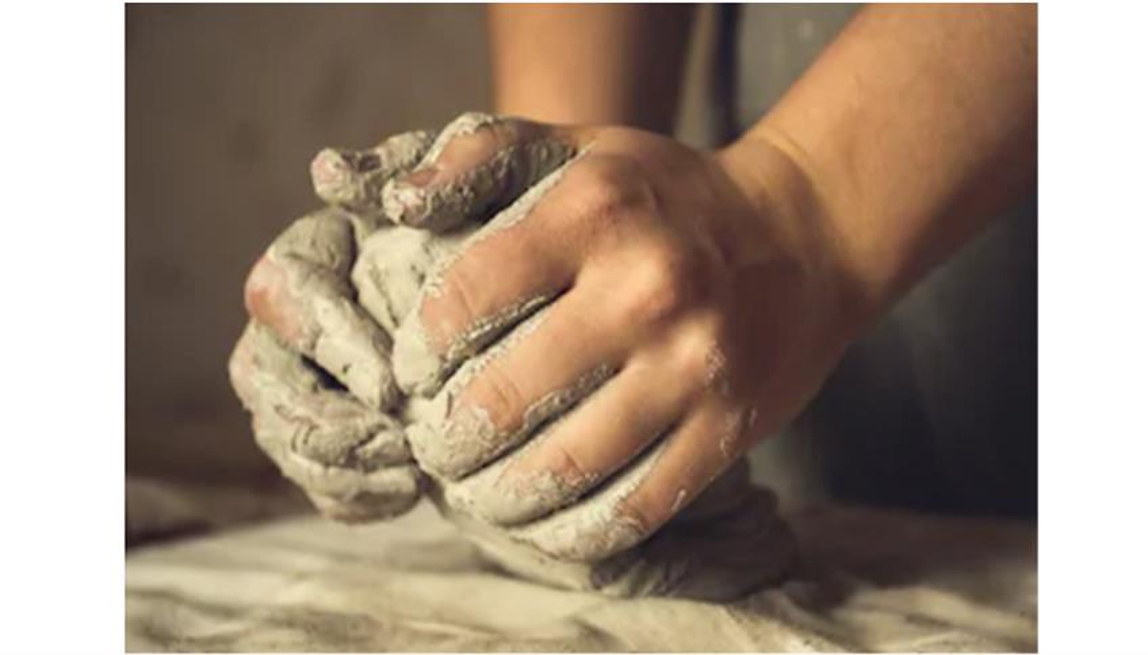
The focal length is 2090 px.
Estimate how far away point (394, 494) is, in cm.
52.5
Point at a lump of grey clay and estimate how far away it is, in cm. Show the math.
Position in the image: (528, 547)
Edge pixels: (317, 186), (739, 596)
Apparent span = sqrt((739 - 317)^2 + (596 - 186)^2) = 588 px
Real span ≈ 15.0 cm
Depth = focal length * real span / apparent span = 2090 * 15.0 / 588 = 53.3 cm
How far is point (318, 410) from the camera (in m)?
0.516
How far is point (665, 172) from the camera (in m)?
0.503
